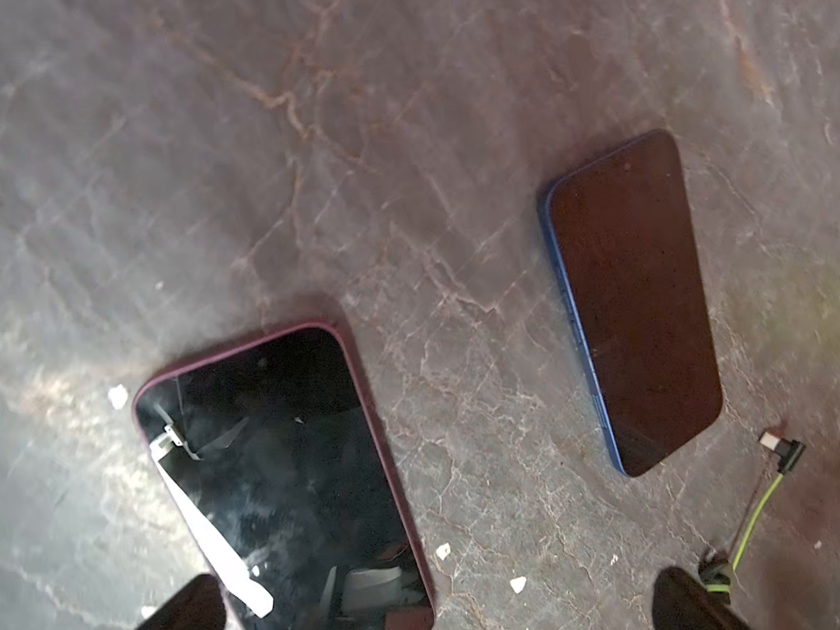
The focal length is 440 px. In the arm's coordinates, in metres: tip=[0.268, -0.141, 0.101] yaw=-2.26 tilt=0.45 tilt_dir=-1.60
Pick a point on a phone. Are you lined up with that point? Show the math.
Phone: pixel (267, 451)
Where the gripper would land: (363, 439)
Offset right in the image ≈ -0.035 m
Offset up in the image ≈ 0.001 m
Image right, in the arm's axes = (cos(yaw), sin(yaw)) = (cos(-2.26), sin(-2.26)) = (-0.636, -0.772)
Image up, in the arm's axes = (-sin(yaw), cos(yaw)) = (0.772, -0.636)
Move = offset right · image right + offset up · image up = -0.035 · (-0.636, -0.772) + 0.001 · (0.772, -0.636) = (0.023, 0.026) m
New position = tip + move = (0.268, -0.141) + (0.023, 0.026) = (0.291, -0.115) m
Length of the move = √(0.023² + 0.026²) = 0.035 m
Lined up (within 0.02 m)? 0.035 ≥ 0.02, so no
